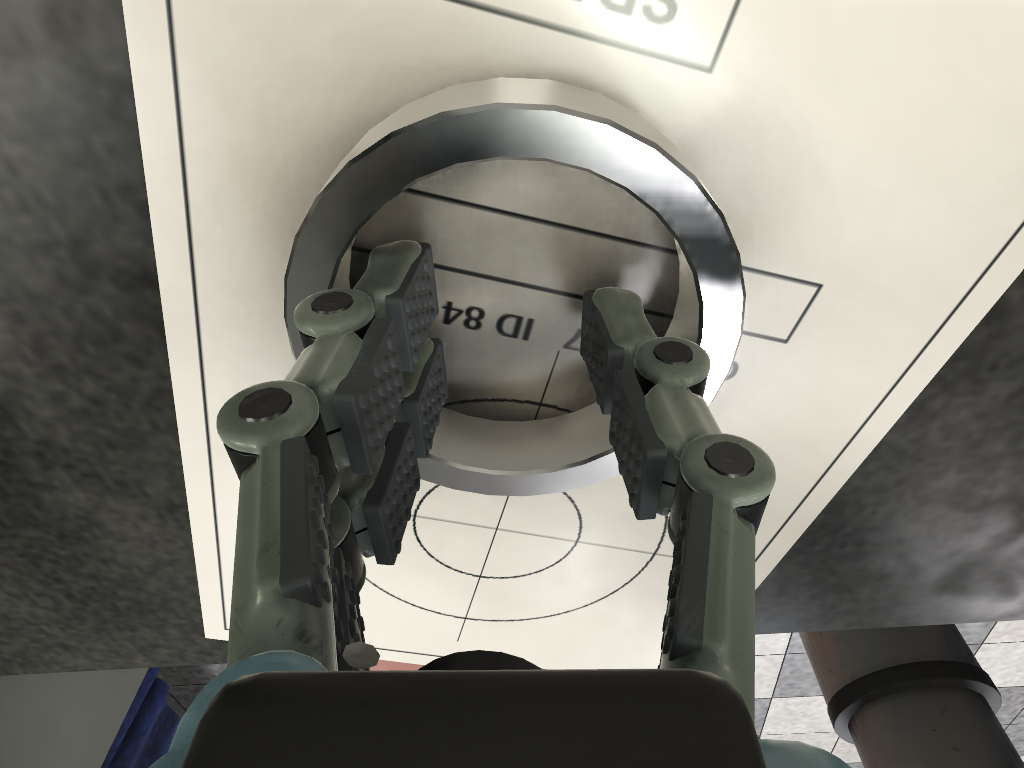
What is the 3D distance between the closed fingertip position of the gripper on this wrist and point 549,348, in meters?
0.02

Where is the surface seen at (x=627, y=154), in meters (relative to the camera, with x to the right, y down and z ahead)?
(0.021, -0.043, 0.114)

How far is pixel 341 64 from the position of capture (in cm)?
12.4

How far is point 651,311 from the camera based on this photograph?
0.525 ft

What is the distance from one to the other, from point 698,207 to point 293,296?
0.09 metres

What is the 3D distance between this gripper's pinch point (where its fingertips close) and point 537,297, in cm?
1.8

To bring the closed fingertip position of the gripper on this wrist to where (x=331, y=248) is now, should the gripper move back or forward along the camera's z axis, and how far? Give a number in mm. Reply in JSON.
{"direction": "back", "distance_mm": 20}

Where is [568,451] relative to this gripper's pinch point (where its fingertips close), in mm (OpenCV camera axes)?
(16, 29, 23)

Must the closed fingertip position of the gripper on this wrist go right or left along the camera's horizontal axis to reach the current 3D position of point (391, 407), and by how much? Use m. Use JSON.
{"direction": "left", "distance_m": 0.022}

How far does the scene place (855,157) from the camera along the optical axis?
0.14m

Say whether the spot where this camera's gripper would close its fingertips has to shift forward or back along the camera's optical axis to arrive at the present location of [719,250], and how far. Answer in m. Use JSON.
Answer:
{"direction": "back", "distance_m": 0.020}

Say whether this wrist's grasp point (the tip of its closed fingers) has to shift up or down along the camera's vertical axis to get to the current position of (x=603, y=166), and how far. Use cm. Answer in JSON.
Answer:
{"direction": "up", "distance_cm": 3.1}

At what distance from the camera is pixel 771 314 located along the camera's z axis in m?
0.16

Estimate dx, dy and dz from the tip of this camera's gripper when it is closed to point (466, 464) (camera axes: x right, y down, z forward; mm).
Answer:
(-12, 32, 20)

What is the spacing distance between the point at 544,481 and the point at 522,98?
0.319 ft

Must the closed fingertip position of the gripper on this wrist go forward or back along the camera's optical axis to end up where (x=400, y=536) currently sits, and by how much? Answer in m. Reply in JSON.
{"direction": "back", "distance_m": 0.020}

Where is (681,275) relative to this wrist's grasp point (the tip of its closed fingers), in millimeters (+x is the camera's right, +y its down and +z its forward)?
(42, -16, 4)

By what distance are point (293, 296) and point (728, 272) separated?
0.09m

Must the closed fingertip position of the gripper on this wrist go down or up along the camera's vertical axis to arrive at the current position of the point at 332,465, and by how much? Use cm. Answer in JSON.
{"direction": "down", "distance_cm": 2.4}

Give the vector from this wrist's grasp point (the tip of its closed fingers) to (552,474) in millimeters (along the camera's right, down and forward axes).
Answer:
(11, 35, 21)
